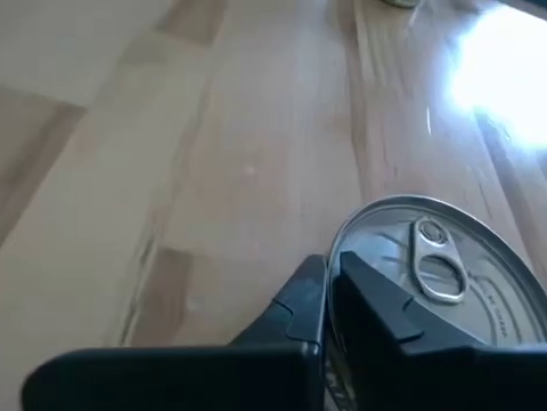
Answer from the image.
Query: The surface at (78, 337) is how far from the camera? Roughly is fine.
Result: Maybe 10 centimeters.
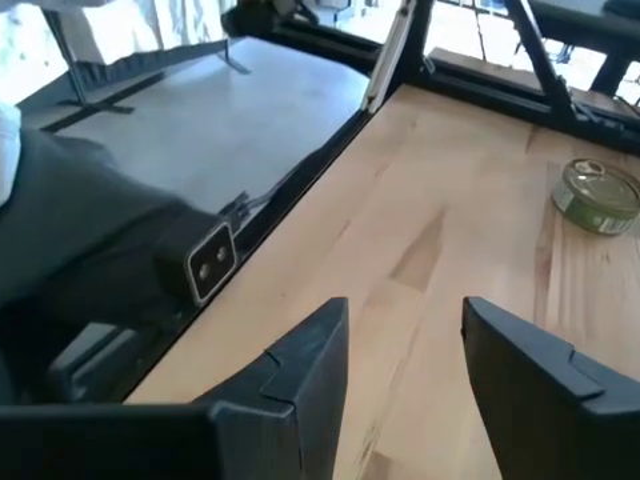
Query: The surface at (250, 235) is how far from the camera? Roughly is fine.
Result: Maybe 36 centimeters.
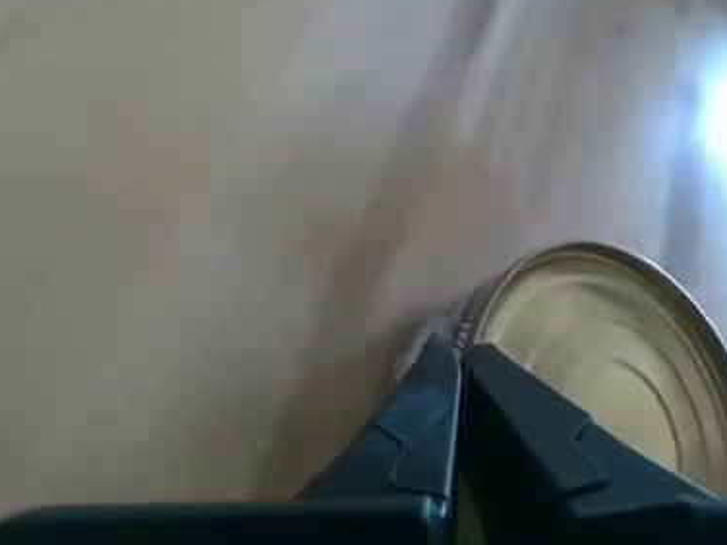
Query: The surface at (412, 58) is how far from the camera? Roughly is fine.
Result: Maybe 17 centimeters.
